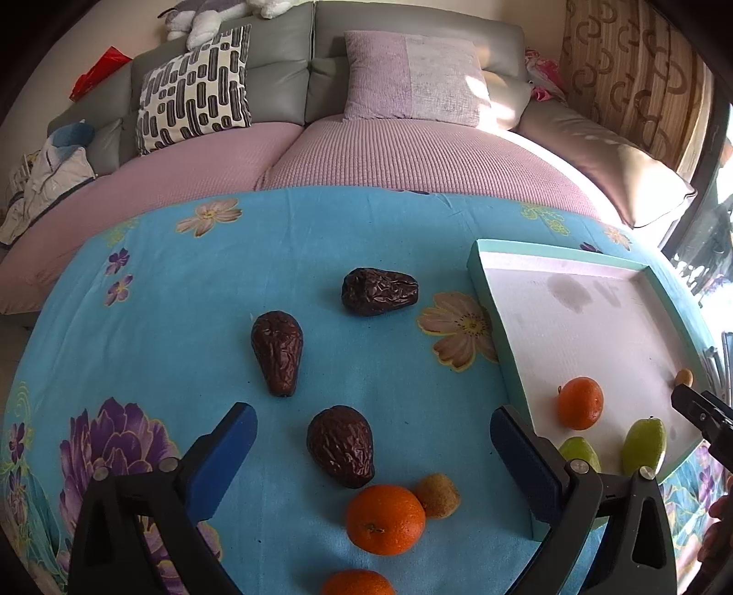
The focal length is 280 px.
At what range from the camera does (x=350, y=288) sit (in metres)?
0.194

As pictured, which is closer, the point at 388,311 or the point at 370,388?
the point at 370,388

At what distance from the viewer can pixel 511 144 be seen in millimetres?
487

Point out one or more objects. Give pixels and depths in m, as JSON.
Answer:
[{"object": "dark wrinkled fruit", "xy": [341, 446], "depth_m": 0.127}, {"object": "kiwi", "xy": [437, 496], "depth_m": 0.117}]

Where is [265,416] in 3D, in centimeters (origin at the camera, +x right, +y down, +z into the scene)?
(-6.5, 5.7, 15.7)

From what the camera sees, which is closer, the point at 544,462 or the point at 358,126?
the point at 544,462

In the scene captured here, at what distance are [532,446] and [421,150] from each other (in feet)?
1.533

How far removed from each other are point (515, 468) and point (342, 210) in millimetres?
282

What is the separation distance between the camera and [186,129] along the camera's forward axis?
1.662ft

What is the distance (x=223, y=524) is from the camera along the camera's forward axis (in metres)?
0.112

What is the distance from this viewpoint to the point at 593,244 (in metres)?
0.291

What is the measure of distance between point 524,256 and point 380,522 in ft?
0.790

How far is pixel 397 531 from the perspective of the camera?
99 mm

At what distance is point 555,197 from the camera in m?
0.381

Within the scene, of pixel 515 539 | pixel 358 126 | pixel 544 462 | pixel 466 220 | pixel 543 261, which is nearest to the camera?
pixel 544 462

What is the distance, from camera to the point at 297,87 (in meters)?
0.624

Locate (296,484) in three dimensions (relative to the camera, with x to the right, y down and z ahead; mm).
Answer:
(-41, 89, 133)

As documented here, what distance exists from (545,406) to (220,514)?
0.218 metres
